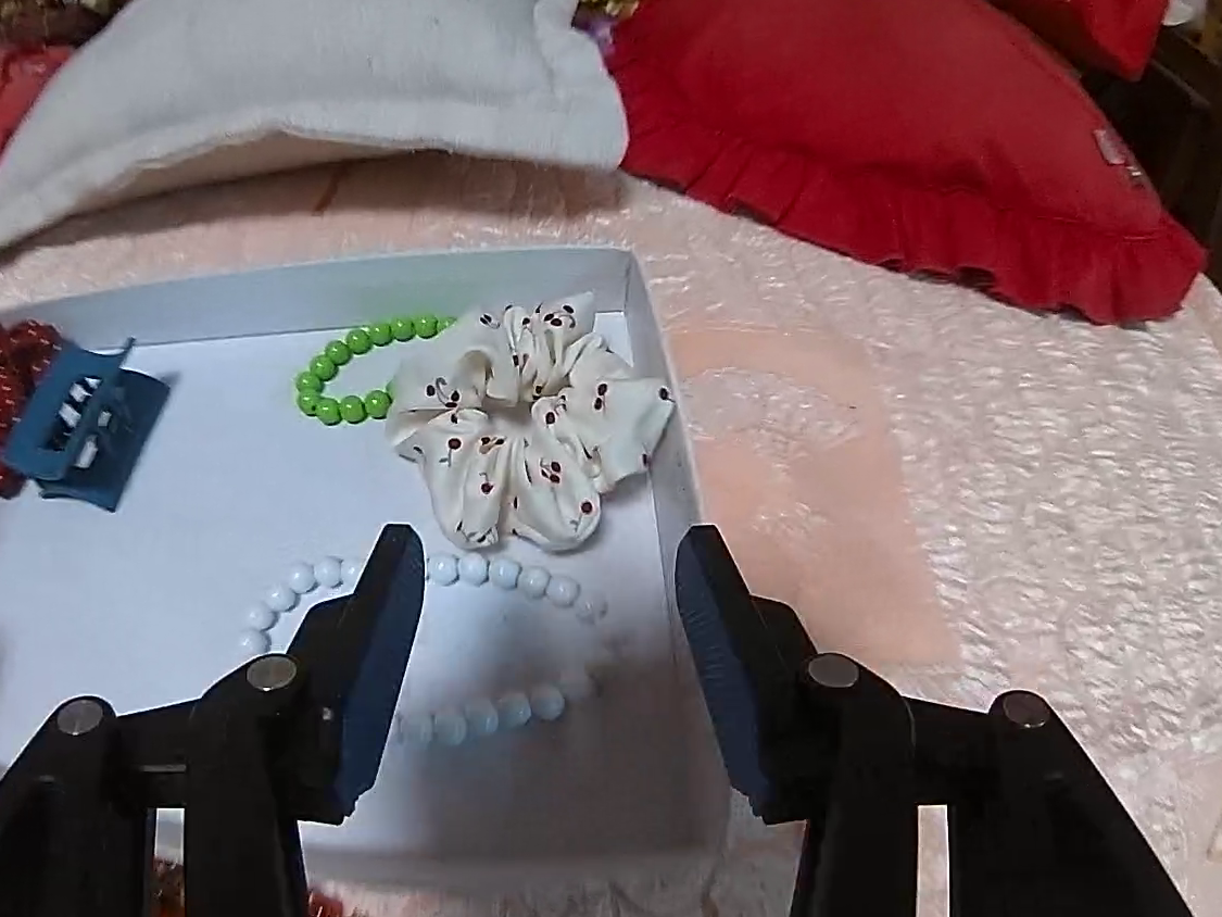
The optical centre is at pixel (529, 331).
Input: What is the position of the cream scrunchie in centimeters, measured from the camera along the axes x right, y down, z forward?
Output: [-0.5, 1.4, 20.5]
